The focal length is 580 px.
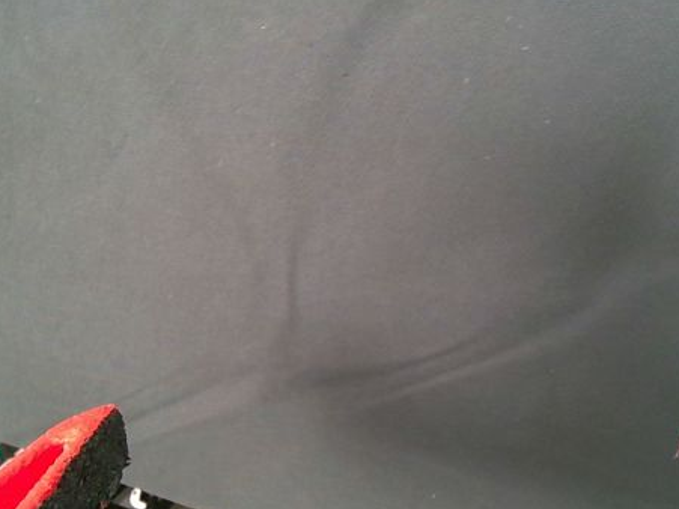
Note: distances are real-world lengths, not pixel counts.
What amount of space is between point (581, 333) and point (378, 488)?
7.8cm

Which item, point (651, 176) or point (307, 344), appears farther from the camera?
point (307, 344)

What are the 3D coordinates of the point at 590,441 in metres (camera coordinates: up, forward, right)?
(-0.053, 0.160, 0.072)

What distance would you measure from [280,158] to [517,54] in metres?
0.062

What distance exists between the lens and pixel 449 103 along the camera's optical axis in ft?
0.465

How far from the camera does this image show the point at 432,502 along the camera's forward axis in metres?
0.175

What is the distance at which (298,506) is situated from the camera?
184 millimetres

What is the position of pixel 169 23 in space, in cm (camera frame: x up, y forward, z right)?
(5.7, 14.7, -4.2)

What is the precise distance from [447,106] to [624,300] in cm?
6.7

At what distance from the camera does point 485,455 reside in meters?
0.167

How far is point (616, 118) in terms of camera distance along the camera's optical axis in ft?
0.445

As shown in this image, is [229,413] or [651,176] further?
[229,413]

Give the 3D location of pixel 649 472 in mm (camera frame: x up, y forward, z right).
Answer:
(-62, 159, 89)

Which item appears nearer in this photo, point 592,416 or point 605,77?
point 605,77

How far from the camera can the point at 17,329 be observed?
182 millimetres

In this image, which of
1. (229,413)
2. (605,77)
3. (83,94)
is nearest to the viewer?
(605,77)

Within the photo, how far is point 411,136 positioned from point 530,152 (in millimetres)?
29

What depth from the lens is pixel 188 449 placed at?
0.185 m

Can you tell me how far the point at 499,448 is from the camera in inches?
6.52

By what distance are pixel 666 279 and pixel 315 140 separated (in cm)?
9.6

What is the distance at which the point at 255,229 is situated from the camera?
0.159 meters

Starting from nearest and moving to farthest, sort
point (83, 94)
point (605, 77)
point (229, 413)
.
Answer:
1. point (605, 77)
2. point (83, 94)
3. point (229, 413)
